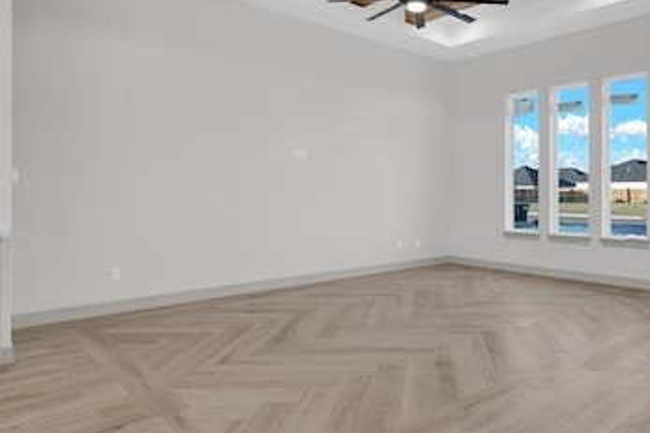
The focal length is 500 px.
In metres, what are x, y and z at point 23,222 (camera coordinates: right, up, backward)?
(-2.45, -0.02, -4.95)

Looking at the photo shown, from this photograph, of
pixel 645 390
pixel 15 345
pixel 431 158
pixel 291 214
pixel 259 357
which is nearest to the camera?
pixel 645 390

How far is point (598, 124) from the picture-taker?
573 centimetres

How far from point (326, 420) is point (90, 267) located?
3365mm

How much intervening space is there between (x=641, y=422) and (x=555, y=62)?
5.25 m

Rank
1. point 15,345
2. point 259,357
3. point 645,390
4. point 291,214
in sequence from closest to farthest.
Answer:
1. point 645,390
2. point 259,357
3. point 15,345
4. point 291,214

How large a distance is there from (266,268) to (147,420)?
335cm

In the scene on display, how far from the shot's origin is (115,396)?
126 inches

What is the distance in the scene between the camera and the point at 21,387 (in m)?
3.50

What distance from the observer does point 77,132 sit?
16.8ft

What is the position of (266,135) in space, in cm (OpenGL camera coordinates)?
(-61, 96, -613)

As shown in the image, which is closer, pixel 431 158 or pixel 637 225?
pixel 637 225

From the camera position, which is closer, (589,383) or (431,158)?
(589,383)

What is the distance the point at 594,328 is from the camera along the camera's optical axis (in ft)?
12.7

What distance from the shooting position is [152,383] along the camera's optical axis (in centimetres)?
337

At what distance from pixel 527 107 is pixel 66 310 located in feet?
19.6

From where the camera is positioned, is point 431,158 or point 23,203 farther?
point 431,158

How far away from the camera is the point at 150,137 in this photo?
547cm

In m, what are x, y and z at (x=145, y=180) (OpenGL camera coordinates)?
(-1.68, 0.38, -5.47)

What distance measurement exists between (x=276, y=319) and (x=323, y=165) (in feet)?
8.00

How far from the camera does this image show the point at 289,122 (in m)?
6.28

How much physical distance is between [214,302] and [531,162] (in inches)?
181

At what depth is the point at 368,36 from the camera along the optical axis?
6.76 m
